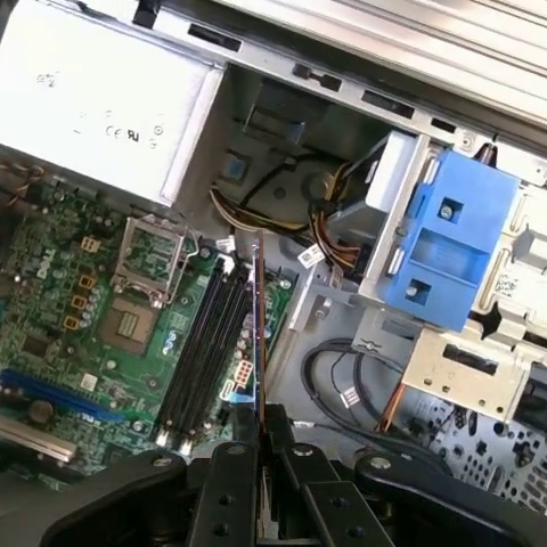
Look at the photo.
Compared with the blue drive bracket, which side edge of the frame is the silvery power supply closer to, left or right?
Answer:
Left
After a horizontal flip of the image, would the blue drive bracket sit on the left side of the silvery power supply?
Answer:
Yes
